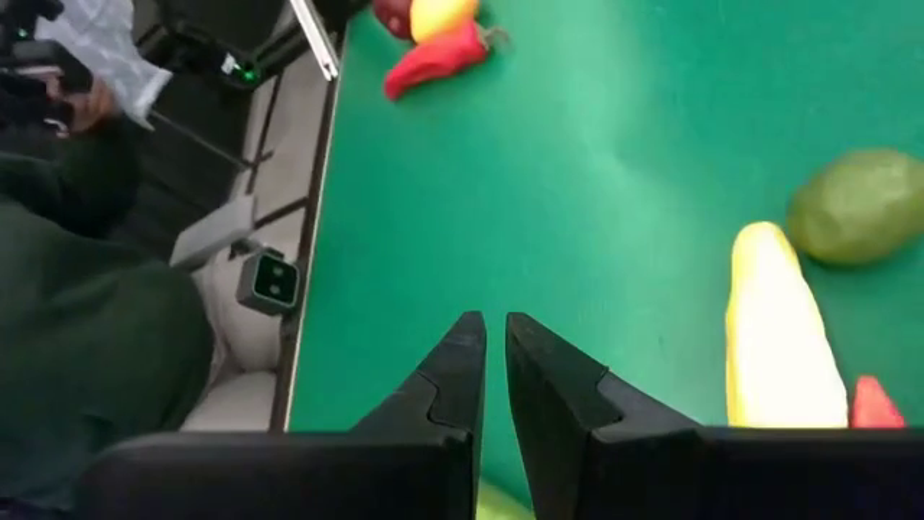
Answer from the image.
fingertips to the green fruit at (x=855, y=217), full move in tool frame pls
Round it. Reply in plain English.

Reaching the green fruit at (x=855, y=217) means the fingers travel 0.15 m right, 0.01 m up and 0.08 m forward.

